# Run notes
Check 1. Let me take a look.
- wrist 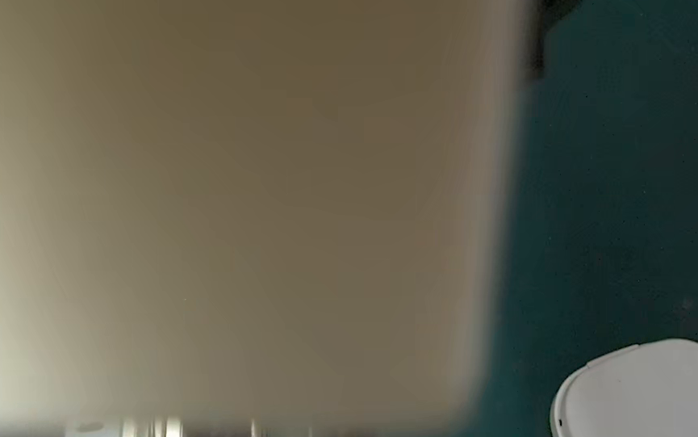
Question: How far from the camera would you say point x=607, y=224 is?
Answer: Depth: 38.4 centimetres.

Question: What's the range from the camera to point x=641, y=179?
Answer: 39.7 centimetres.

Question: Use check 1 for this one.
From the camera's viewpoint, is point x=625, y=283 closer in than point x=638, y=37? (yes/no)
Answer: yes

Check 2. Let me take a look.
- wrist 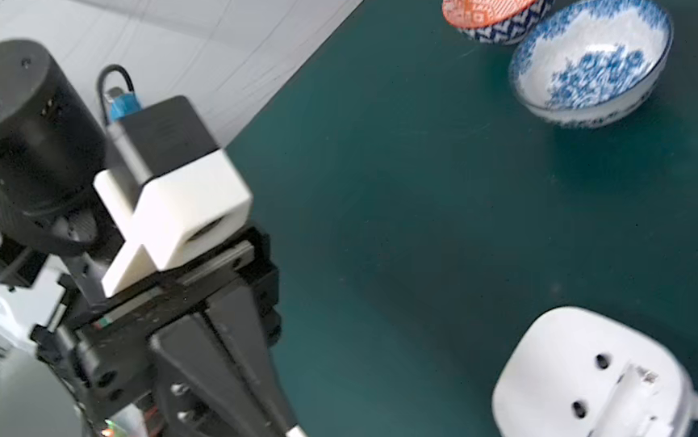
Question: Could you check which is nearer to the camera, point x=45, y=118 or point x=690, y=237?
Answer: Point x=45, y=118 is closer.

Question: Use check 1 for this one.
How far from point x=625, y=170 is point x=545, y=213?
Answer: Looks like 6.5 centimetres.

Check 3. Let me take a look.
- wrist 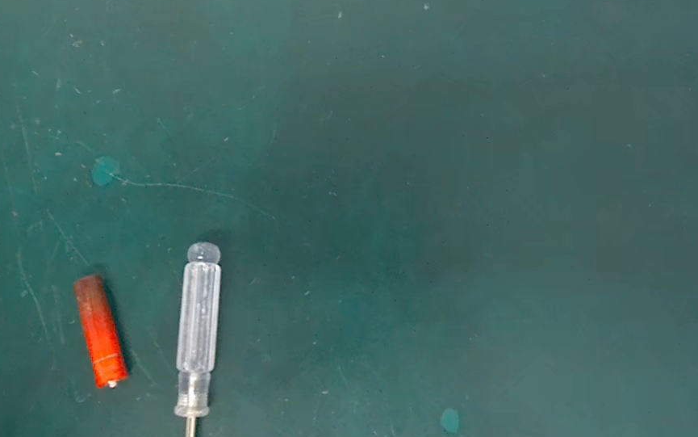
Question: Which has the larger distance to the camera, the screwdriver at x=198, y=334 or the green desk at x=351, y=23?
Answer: The green desk.

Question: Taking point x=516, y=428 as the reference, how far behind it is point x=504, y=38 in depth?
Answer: 6.1 centimetres.

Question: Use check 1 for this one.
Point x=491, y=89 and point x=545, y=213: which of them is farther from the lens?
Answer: Point x=545, y=213 lies farther out.

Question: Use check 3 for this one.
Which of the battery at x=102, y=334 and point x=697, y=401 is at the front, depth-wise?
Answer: I'd say the battery at x=102, y=334.

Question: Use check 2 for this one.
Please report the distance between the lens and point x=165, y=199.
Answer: Around 18.1 centimetres.

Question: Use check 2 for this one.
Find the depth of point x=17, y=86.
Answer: Looks like 21.3 centimetres.

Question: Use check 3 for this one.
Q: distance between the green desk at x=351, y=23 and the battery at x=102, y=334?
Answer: About 21.9 centimetres, straight-line.

